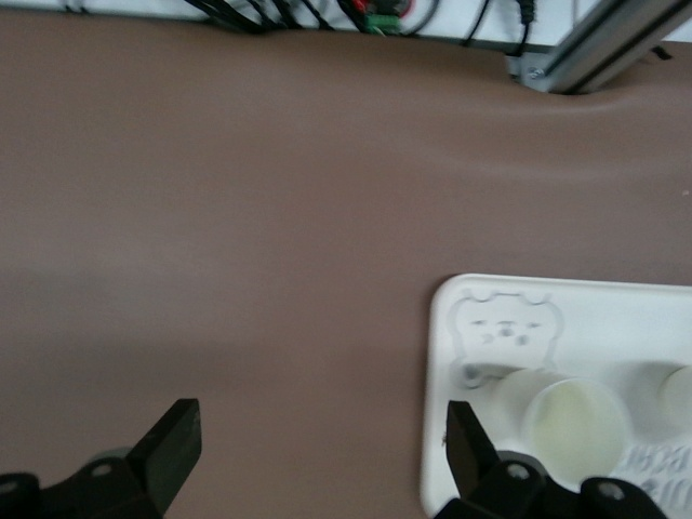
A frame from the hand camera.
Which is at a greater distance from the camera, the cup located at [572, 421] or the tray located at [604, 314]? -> the tray
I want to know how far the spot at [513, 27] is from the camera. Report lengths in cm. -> about 39.5cm
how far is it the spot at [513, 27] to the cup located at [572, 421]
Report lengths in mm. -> about 355mm
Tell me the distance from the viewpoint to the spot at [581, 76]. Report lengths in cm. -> about 36.5cm
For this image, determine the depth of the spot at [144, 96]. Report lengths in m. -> about 0.377m
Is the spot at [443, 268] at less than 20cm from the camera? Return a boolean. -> false
